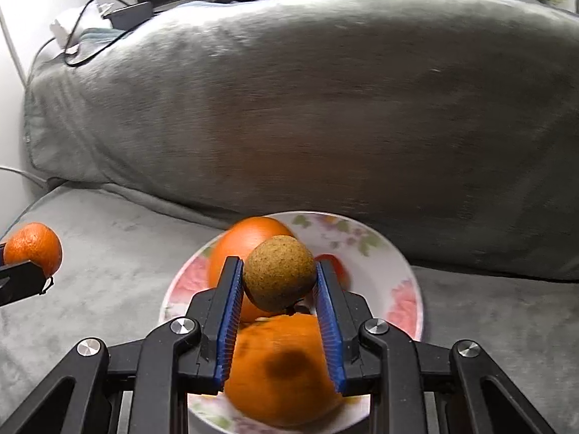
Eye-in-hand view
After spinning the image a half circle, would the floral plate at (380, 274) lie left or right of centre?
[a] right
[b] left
b
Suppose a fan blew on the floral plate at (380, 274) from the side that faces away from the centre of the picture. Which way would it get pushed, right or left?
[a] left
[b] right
a
